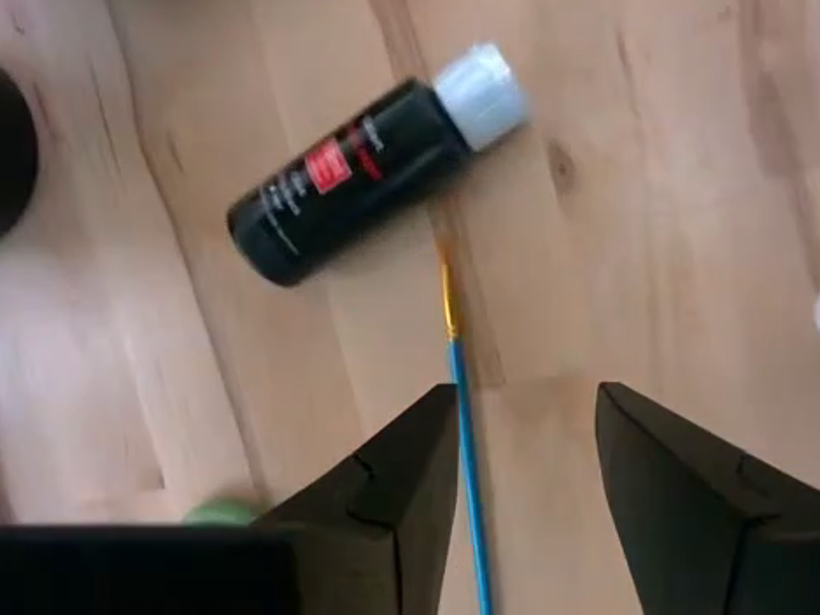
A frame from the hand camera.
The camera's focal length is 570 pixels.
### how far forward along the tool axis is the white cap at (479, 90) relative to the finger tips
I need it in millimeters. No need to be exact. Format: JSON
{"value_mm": 79}

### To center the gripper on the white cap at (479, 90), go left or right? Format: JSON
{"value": "left"}

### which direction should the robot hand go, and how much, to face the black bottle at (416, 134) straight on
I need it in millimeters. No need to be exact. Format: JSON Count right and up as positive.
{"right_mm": -28, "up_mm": 46}

